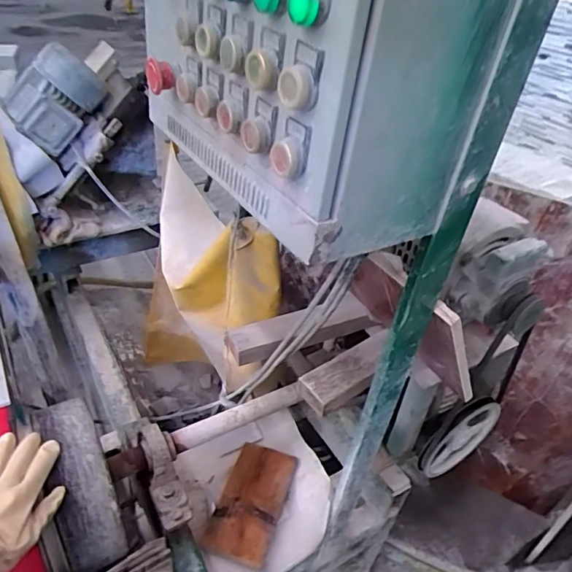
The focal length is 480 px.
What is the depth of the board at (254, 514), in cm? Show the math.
Endpoints: (268, 447), (227, 559)
Actual span ≈ 24.8 cm
Span in pixels = √((268 - 227)² + (559 - 447)²) = 119 px
Distance from the camera = focal length · actual span / span in pixels = 480 · 24.8 / 119 = 100.0 cm
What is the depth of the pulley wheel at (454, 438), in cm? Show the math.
Endpoints: (422, 472), (496, 401)
Actual span ≈ 21.5 cm
Span in pixels = √((496 - 422)² + (472 - 401)²) = 103 px
Distance from the camera = focal length · actual span / span in pixels = 480 · 21.5 / 103 = 100.2 cm
